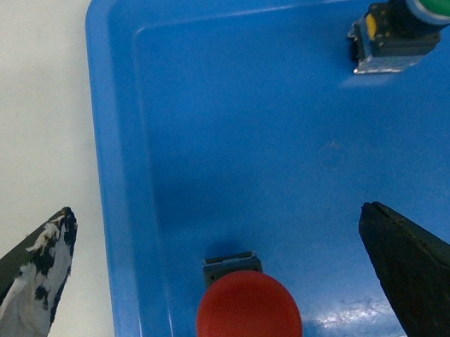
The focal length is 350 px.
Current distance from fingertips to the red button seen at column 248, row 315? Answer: I'd put it at 52 millimeters.
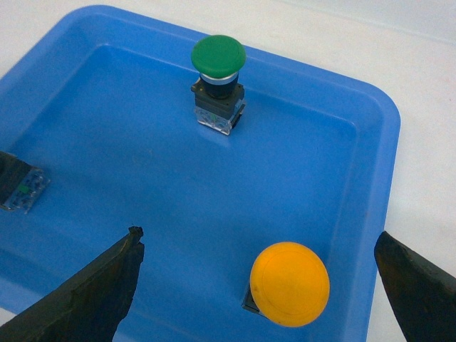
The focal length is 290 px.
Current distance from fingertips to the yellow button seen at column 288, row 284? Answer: I'd put it at 53 millimeters.
